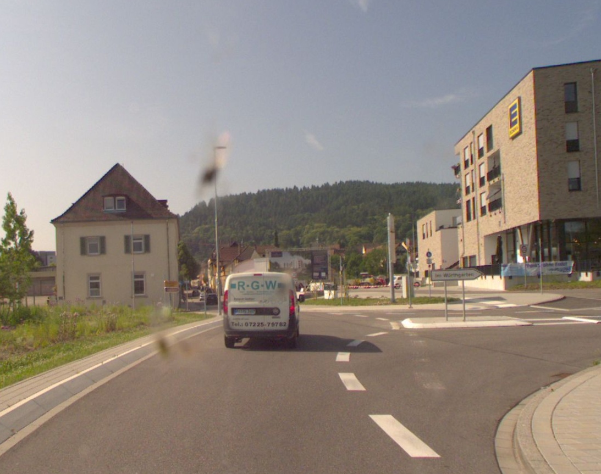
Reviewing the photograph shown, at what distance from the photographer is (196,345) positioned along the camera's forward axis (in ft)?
43.4

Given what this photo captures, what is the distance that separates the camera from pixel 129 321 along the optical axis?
2078 cm

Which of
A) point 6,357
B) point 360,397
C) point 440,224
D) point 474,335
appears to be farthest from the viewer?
point 440,224

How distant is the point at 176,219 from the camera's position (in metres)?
49.3

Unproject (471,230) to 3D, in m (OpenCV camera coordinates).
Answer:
(18.67, -0.50, 68.73)

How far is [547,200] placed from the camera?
48.5m

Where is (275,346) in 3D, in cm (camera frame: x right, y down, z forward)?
(-72, 267, 1327)

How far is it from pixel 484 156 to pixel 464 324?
153 ft

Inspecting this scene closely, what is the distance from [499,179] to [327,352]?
5025 cm

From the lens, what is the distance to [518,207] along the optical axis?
53493 mm

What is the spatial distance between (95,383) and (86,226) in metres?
43.3

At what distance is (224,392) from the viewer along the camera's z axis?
7.32 metres

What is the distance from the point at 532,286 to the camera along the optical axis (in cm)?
4473

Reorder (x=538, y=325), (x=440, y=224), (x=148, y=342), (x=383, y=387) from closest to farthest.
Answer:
1. (x=383, y=387)
2. (x=148, y=342)
3. (x=538, y=325)
4. (x=440, y=224)

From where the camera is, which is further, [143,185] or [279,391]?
[143,185]

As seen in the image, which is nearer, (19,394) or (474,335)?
(19,394)

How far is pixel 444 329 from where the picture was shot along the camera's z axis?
18.7 metres

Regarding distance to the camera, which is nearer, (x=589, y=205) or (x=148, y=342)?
(x=148, y=342)

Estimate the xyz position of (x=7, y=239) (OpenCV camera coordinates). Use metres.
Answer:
(-13.72, 0.00, 22.70)

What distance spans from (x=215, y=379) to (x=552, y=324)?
1480 cm

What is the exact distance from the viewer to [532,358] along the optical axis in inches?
456

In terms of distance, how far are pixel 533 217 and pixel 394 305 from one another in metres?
20.5

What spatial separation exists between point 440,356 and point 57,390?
7843mm
